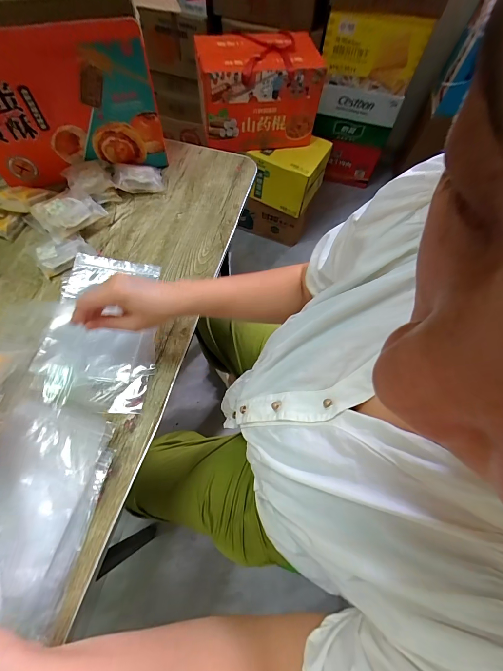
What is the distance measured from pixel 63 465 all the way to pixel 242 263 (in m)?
1.255

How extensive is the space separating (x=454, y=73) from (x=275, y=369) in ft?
4.825

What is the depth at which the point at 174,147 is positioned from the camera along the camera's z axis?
2.368 feet

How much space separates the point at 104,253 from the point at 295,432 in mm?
504

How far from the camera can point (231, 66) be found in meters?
0.926

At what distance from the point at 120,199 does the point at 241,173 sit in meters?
0.270

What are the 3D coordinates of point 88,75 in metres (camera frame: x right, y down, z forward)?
(-0.278, -0.445, 0.517)

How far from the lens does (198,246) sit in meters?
0.586

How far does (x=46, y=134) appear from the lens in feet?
1.897

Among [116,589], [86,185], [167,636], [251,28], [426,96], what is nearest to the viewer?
[167,636]

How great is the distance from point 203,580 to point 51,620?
0.784 meters

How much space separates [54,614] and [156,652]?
0.481 ft

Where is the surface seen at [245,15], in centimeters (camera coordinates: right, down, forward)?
(-2.2, -115.6, 109.3)

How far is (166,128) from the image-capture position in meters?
1.818

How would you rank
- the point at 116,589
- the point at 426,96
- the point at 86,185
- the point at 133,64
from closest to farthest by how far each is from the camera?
the point at 133,64 < the point at 86,185 < the point at 116,589 < the point at 426,96

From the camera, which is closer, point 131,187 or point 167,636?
point 167,636

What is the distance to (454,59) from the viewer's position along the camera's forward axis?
1127mm

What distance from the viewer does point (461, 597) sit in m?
0.171

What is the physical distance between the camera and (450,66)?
114.5 centimetres

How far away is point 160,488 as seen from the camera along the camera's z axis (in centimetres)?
58.7

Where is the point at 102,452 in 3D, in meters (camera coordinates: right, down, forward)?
(-0.203, 0.159, 0.414)

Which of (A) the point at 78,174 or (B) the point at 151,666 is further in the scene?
(A) the point at 78,174

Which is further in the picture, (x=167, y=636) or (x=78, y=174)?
(x=78, y=174)
